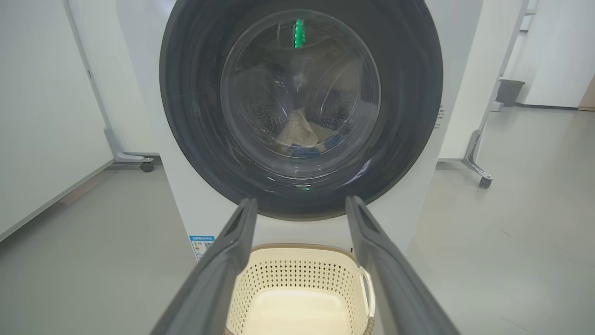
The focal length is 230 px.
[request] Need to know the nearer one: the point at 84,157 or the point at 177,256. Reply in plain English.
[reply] In this photo, of the point at 84,157 and the point at 177,256, the one closer to the camera is the point at 177,256.
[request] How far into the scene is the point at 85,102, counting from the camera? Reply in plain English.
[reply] Along the camera's viewing axis, the point at 85,102 is 83.7 cm out.
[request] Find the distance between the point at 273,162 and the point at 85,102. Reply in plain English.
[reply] The distance from the point at 273,162 to the point at 85,102 is 90.1 cm.
